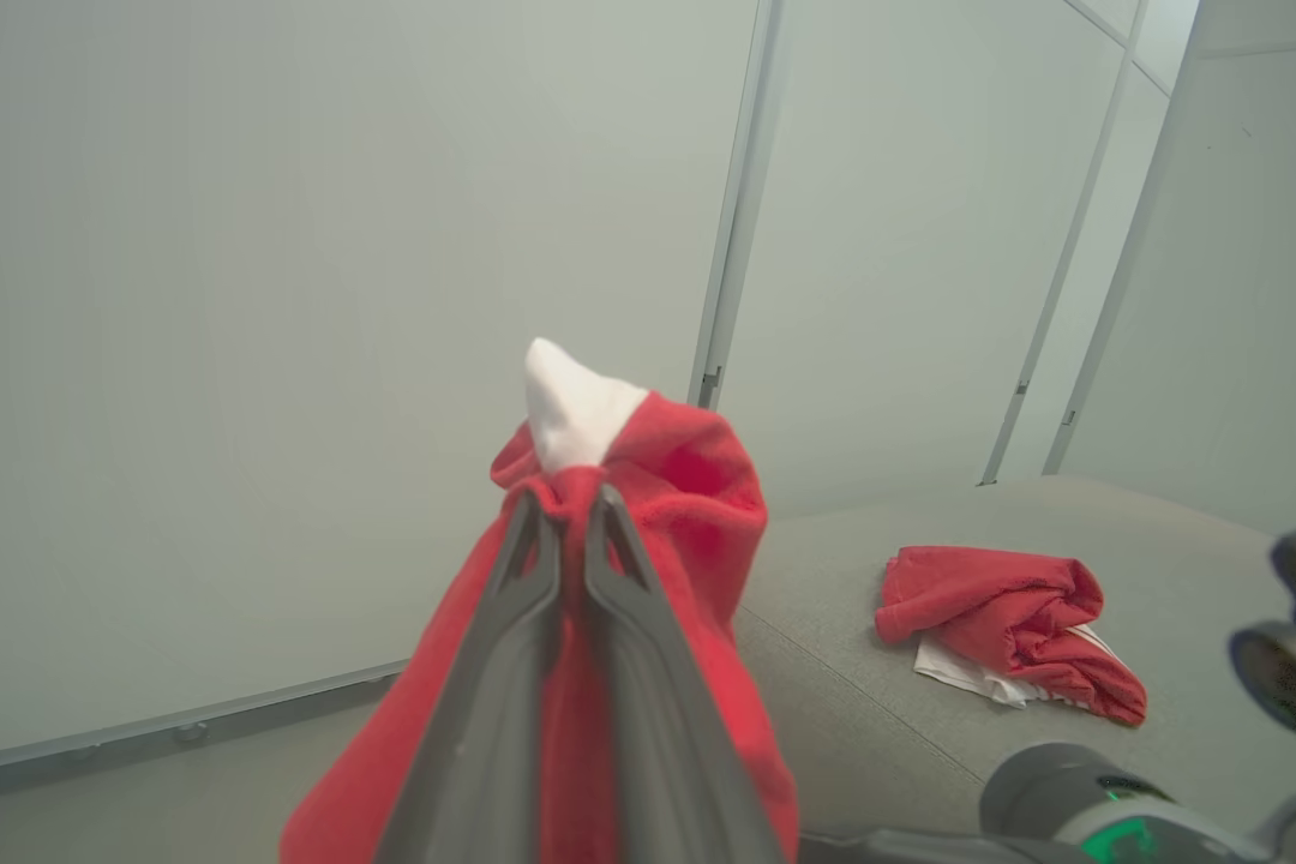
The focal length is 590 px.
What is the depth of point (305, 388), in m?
0.648
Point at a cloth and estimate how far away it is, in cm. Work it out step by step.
Location: (1006, 607)
Edge pixels: (1004, 701), (1028, 555)
Size in pixels = √((1028 - 1004)² + (701 - 555)²) = 148 px
Real size ≈ 11.8 cm
Distance = focal length × real size / size in pixels = 590 × 11.8 / 148 = 47.0 cm
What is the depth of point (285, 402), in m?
0.641
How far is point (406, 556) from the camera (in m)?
0.787
